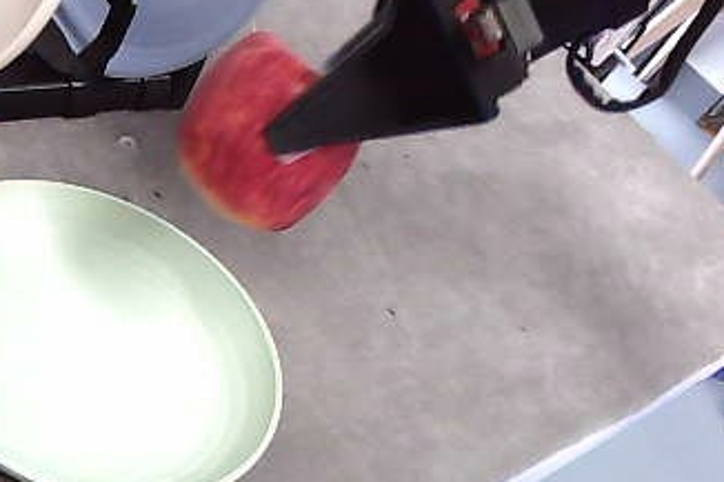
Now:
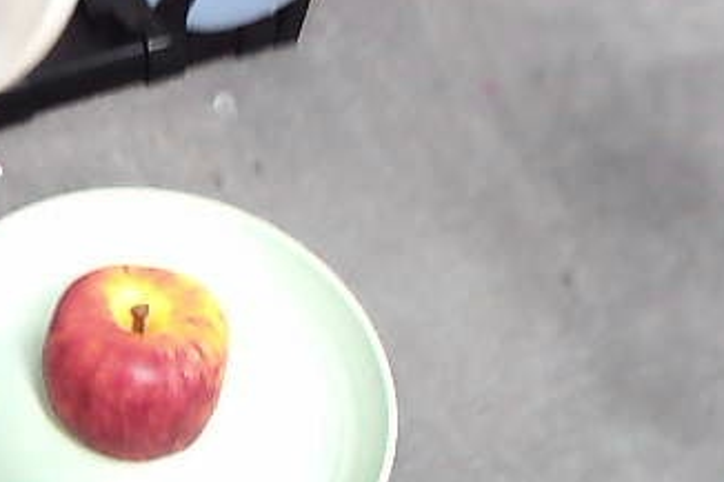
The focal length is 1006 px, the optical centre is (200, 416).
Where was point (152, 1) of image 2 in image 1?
[76, 51]
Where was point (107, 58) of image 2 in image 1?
[39, 88]
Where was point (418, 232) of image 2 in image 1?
[283, 260]
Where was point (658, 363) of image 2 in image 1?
[459, 377]
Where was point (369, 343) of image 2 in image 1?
[258, 325]
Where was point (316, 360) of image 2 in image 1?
[214, 337]
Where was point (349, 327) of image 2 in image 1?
[241, 313]
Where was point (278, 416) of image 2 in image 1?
[185, 375]
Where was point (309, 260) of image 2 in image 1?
[210, 260]
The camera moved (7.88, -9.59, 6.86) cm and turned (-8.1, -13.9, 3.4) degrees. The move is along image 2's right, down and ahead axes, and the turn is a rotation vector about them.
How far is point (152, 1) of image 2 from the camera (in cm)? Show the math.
Same point in image 1: (76, 51)
Lens distortion: small
Corrected for the turn = (76, 51) rotated by (8.1, 13.9, -3.4) degrees = (294, -118)
Shift in x = 294 - 152 = 142 px
Pixels from centre = 294 - 200 = 94 px
Depth = (focal length * move right - pixels from centre * move ahead) / shift = (1006 * 7.88 - 94 * 6.86) / 142 = (7927.28 - 644.84) / 142 = 7282.44 / 142 = 51.3 cm
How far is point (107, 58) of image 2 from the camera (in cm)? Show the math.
Same point in image 1: (39, 88)
Lens distortion: small
Corrected for the turn = (39, 88) rotated by (8.1, 13.9, -3.4) degrees = (258, -70)
Shift in x = 258 - 107 = 151 px
Pixels from centre = 258 - 200 = 58 px
Depth = (focal length * move right - pixels from centre * move ahead) / shift = (1006 * 7.88 - 58 * 6.86) / 151 = (7927.28 - 397.88) / 151 = 7529.4 / 151 = 49.9 cm
